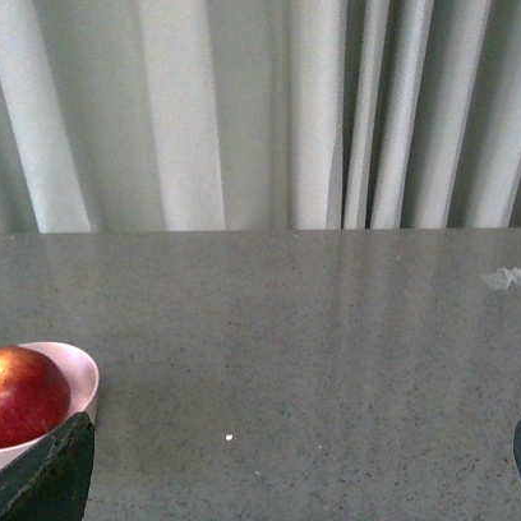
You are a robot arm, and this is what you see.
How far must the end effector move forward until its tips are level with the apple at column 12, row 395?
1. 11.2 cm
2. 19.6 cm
2.
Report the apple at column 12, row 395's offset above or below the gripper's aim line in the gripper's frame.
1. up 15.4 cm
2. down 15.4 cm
2.
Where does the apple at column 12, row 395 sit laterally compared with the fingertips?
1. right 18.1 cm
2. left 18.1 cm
2.
